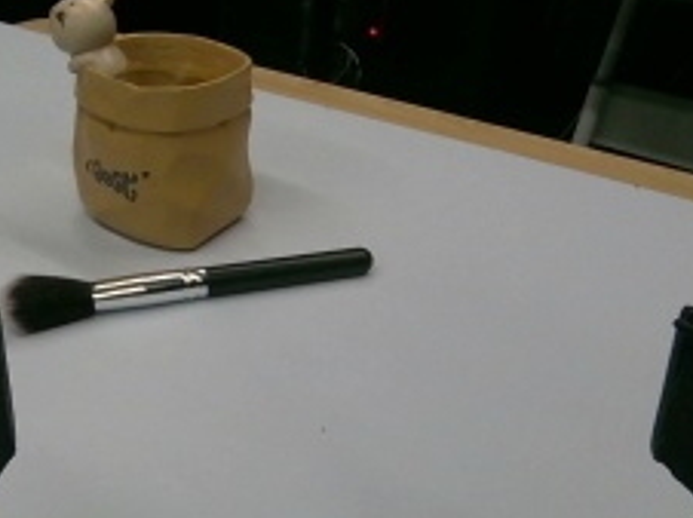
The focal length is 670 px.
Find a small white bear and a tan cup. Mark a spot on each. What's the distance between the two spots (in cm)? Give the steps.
Small white bear: pixel (81, 16), depth ~ 26.5 cm
Tan cup: pixel (160, 124), depth ~ 26.7 cm
Difference in the image plane ~ 5.3 cm
Depth difference = 26.7 - 26.5 = 0.2 cm
Total distance = sqrt(difference in the image plane**2 + depth difference**2) = sqrt(5.3**2 + 0.2**2) = 5.3 cm
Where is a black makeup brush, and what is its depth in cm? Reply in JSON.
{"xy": [50, 301], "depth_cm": 25.1}
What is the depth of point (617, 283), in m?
0.30
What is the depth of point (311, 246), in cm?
31.2
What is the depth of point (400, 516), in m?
0.19
